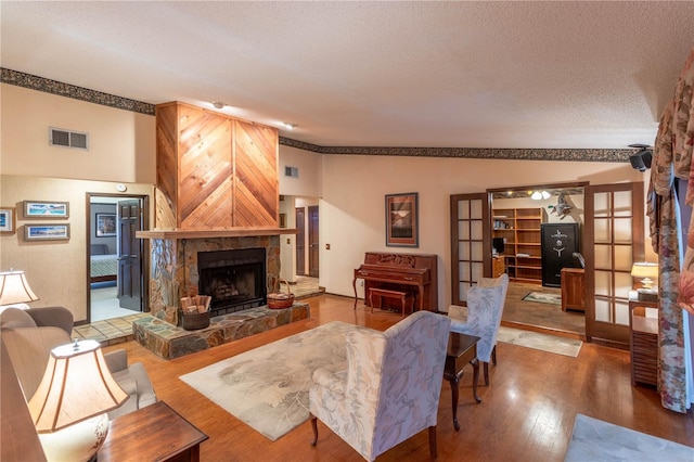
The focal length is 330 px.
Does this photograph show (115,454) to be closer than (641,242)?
Yes

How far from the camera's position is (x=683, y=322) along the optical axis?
2703 mm

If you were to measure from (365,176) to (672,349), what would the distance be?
4.96 meters

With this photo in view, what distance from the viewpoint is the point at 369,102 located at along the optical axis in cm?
329

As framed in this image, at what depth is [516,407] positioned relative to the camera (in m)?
2.82

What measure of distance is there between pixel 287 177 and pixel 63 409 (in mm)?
5505

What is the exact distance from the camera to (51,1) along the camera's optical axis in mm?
2039

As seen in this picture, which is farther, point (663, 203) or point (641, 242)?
point (641, 242)

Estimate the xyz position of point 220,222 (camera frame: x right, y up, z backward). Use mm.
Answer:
(-1812, 117, -4730)

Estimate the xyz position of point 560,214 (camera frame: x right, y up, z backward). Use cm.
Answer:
(539, 42, -834)

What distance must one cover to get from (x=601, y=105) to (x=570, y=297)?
14.5 ft

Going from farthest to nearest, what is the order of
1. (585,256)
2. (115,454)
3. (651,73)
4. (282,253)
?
(282,253)
(585,256)
(651,73)
(115,454)

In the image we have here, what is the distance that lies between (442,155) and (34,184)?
6.07 m

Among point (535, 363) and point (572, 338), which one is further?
point (572, 338)

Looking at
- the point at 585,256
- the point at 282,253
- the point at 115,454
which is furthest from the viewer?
the point at 282,253

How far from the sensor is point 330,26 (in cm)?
196

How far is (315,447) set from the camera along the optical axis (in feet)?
7.64

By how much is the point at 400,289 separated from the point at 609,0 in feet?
16.2

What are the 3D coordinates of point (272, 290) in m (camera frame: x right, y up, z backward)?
(-1.24, -0.99, -5.52)

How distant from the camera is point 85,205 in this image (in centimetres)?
496

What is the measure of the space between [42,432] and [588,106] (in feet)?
12.1

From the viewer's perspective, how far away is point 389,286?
6.04 meters

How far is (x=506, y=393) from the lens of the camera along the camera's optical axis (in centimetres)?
306
